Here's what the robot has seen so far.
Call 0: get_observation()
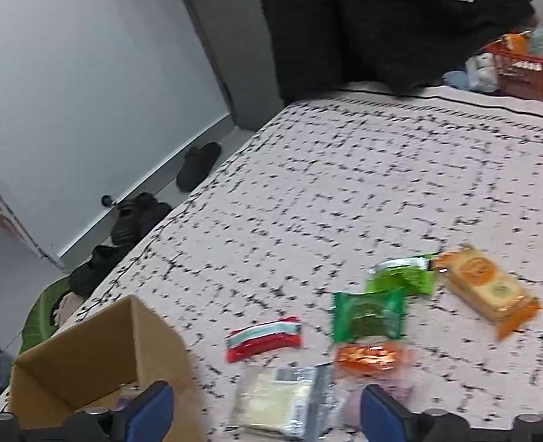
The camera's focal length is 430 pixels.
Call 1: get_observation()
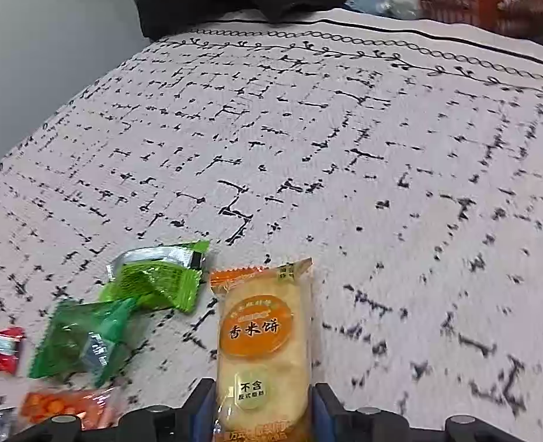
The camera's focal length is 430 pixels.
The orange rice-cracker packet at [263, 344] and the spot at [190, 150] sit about 22.4 centimeters from each other.
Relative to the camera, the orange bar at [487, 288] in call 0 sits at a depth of 32.7 centimeters.
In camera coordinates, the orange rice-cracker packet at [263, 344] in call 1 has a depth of 14.4 centimeters.
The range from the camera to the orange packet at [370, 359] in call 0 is 32.6 centimeters.
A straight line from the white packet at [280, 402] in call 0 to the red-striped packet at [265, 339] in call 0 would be 7.6 centimeters long.
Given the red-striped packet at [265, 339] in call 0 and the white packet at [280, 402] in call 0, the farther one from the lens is the red-striped packet.
